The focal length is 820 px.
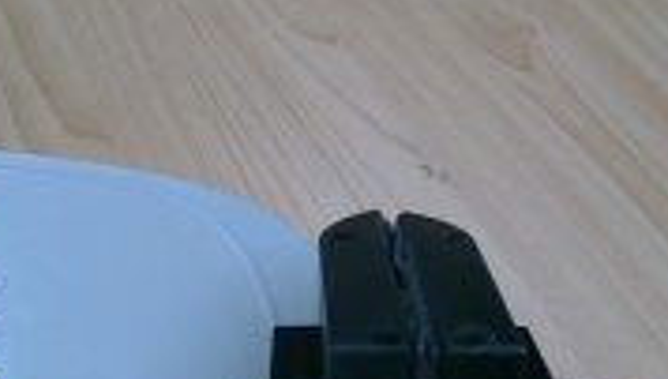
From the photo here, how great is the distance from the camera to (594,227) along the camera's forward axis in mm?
274

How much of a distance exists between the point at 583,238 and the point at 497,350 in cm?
20.3

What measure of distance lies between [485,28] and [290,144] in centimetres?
10.3

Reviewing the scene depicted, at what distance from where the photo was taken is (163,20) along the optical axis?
332mm

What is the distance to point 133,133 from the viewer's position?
0.29m

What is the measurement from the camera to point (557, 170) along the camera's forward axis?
28.9 cm

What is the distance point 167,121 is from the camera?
0.30m

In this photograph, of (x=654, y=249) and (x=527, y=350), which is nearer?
(x=527, y=350)

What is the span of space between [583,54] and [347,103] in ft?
0.33

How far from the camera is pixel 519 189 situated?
0.929ft

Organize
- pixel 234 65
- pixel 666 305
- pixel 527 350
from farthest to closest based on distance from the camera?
pixel 234 65, pixel 666 305, pixel 527 350

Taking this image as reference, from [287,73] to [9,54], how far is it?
0.353 ft

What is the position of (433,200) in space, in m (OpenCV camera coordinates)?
(0.034, 0.004, 0.278)

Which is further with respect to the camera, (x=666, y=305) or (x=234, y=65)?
(x=234, y=65)

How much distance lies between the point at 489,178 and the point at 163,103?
12.1 centimetres

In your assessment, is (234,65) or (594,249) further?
(234,65)

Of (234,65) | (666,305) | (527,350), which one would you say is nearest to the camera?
(527,350)

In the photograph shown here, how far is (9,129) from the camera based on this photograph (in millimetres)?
291

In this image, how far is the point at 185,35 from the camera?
1.072ft

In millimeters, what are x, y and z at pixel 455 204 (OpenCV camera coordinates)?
(41, 5, 277)

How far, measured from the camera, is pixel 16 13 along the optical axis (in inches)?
13.04

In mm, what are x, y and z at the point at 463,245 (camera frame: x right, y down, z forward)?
(17, 7, 107)
